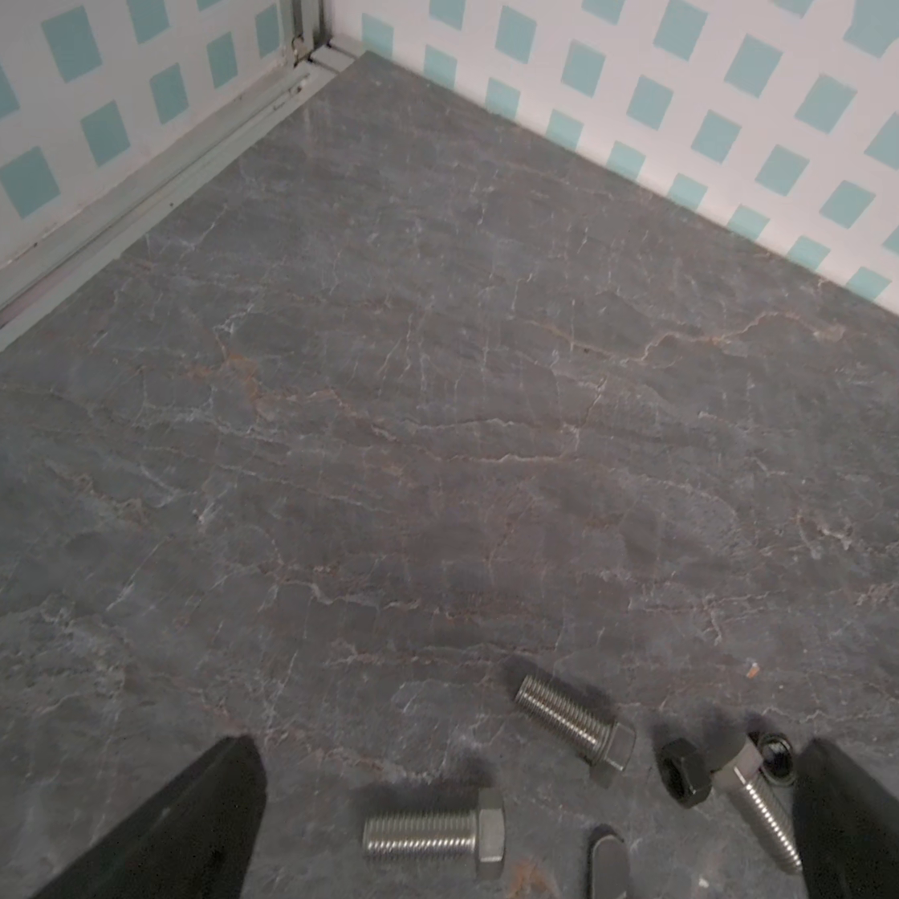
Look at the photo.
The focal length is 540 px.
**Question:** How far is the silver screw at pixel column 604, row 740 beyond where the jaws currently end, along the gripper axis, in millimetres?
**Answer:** 86

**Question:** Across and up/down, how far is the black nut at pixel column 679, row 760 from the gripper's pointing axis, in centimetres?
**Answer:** right by 6.7, down by 11.3

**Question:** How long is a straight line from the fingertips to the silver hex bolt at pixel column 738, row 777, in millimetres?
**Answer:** 171

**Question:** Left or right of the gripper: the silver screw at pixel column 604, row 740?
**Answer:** right

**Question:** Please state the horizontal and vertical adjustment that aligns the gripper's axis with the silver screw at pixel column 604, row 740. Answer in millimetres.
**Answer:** right by 35, down by 102

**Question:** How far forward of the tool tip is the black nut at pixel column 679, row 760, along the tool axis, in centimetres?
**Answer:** 8.6

